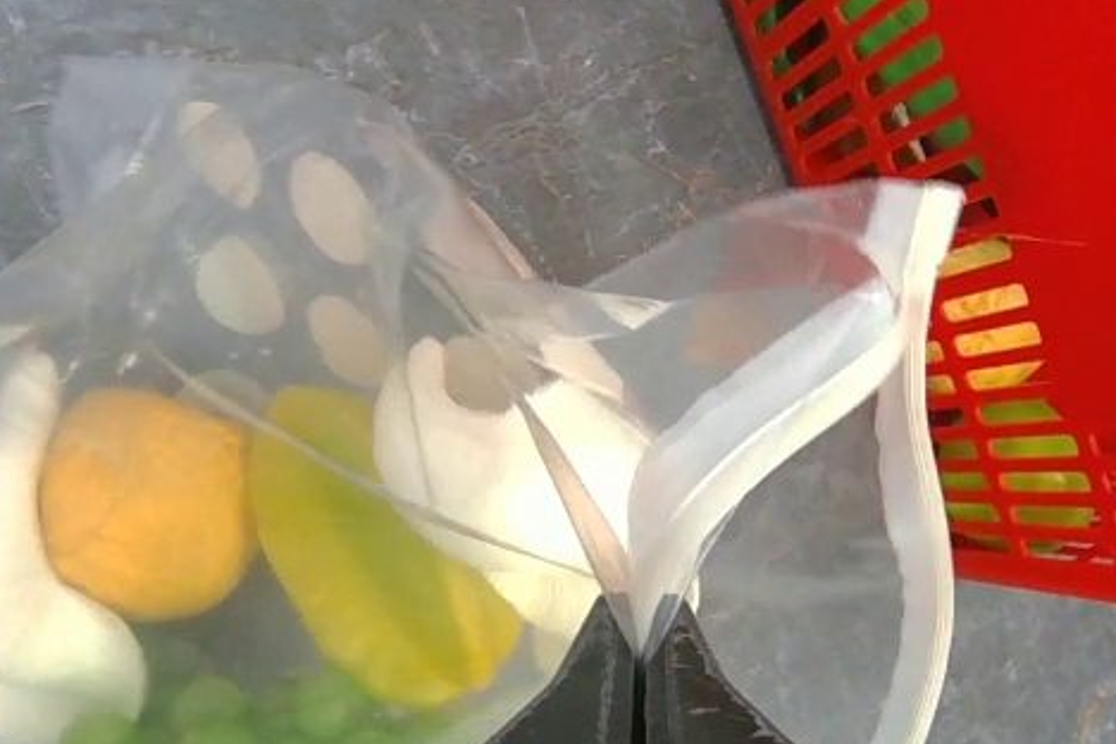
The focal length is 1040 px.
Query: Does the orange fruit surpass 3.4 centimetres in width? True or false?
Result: true
